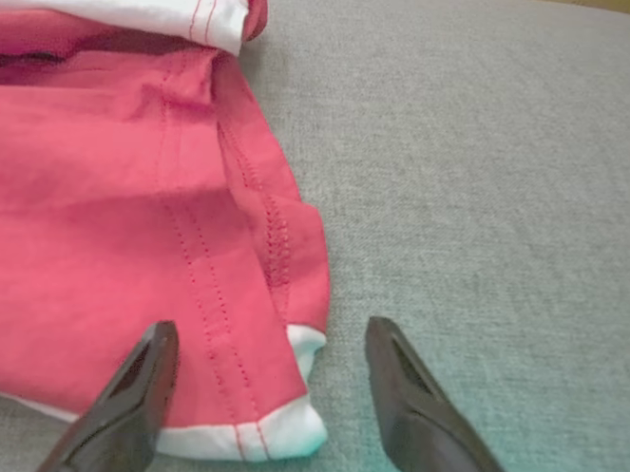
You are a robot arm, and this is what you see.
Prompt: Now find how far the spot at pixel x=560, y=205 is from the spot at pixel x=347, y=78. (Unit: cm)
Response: 9.9 cm.

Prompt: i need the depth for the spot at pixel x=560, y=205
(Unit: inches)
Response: 6.6 in.

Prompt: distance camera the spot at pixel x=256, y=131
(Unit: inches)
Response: 6.4 in.

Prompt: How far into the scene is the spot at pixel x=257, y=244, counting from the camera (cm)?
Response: 12.4 cm.

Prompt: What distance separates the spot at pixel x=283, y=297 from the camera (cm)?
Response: 11.7 cm.

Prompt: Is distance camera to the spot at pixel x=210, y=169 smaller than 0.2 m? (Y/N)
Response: Y.

